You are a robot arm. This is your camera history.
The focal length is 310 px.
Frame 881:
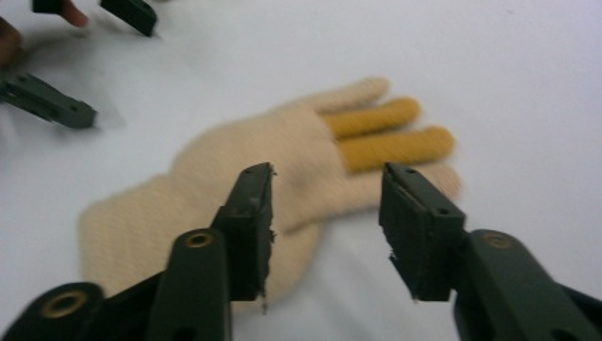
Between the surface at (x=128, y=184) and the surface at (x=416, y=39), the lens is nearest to the surface at (x=128, y=184).
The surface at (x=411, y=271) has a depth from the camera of 79 millimetres.
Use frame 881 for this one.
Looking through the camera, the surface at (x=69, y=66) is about 233 millimetres away.
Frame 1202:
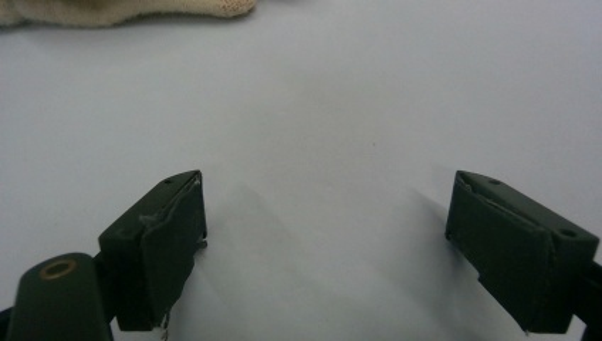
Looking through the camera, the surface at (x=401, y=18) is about 157 millimetres away.
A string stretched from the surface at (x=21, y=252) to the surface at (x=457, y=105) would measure 171 millimetres.
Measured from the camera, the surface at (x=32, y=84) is 135 millimetres away.
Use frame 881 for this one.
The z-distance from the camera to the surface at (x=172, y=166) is 182 millimetres.
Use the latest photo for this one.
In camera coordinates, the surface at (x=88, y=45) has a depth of 146 millimetres.
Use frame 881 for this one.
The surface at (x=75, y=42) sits 246 millimetres from the camera.
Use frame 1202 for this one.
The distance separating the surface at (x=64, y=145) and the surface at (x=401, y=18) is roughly 164 millimetres.
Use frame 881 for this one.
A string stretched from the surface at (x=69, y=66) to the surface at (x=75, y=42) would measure 26 millimetres.
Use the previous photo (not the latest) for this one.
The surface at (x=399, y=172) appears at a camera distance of 93 millimetres.
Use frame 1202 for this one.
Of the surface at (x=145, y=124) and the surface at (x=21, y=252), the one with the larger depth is the surface at (x=145, y=124).
